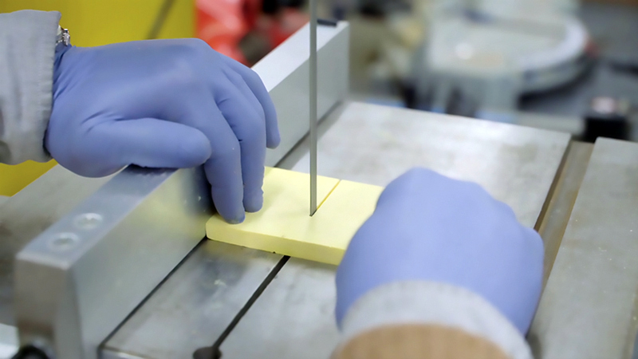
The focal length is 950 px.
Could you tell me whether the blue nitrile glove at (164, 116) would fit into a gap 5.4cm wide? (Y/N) N
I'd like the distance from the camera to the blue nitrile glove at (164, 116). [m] It's 0.610m away.
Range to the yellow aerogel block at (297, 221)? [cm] 63.6cm from the camera.
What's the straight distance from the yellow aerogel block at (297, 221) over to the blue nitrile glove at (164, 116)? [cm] Looks like 11.2cm.
